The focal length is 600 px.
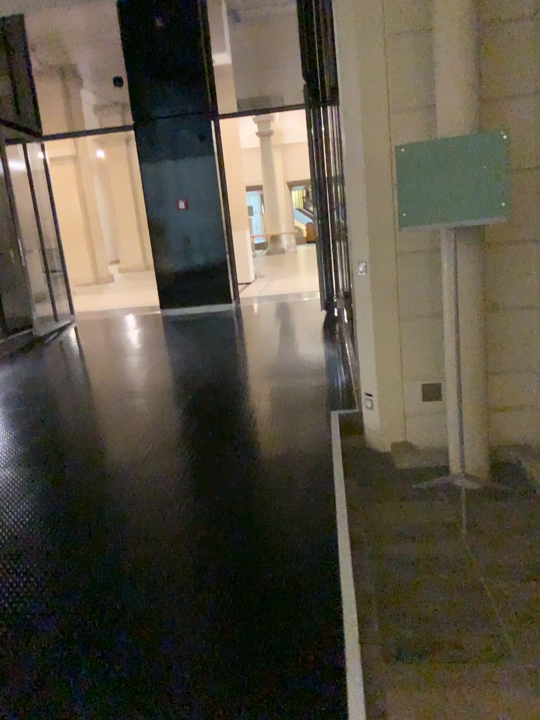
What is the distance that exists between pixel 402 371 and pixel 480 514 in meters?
1.08

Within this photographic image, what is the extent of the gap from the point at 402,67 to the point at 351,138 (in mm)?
459

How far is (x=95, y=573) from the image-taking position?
2668 mm

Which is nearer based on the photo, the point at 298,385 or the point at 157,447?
the point at 157,447

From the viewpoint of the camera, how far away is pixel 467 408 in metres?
3.51

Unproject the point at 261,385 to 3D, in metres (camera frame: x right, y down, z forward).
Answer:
(-0.08, 0.22, 4.82)

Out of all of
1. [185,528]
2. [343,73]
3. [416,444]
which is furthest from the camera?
[416,444]

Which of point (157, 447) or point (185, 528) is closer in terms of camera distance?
point (185, 528)

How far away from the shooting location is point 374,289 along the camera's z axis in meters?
3.70

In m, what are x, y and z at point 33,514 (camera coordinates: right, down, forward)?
(-1.30, 0.86, 3.29)

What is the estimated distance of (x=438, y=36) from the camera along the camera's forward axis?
2889mm

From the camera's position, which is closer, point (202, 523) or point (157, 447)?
point (202, 523)

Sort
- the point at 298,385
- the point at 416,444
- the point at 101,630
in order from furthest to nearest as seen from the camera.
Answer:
1. the point at 298,385
2. the point at 416,444
3. the point at 101,630

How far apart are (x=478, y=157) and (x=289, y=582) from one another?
205 centimetres

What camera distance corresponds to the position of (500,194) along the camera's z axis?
2723mm

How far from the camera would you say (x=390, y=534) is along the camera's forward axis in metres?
2.88

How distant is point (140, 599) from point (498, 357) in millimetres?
2522

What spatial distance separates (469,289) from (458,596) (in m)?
1.53

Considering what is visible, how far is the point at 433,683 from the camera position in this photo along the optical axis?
196 cm

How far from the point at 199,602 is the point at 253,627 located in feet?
0.93

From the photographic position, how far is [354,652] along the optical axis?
6.89 ft

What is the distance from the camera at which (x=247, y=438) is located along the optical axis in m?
3.93

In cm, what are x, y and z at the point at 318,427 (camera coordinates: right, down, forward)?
(31, 46, 396)
